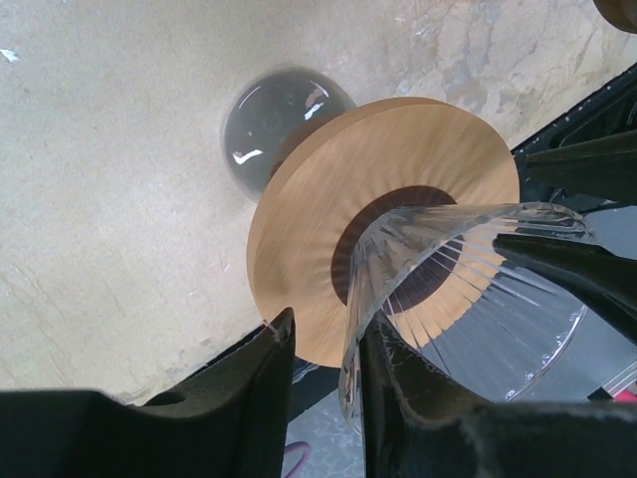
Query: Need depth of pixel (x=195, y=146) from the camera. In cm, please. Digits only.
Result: 26.6
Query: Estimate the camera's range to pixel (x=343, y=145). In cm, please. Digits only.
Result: 13.9
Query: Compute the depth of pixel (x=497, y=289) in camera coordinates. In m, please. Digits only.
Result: 0.176
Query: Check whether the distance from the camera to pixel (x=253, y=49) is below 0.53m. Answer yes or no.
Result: Yes
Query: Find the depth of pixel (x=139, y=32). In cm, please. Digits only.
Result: 22.8
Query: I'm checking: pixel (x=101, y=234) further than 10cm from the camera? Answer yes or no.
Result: Yes
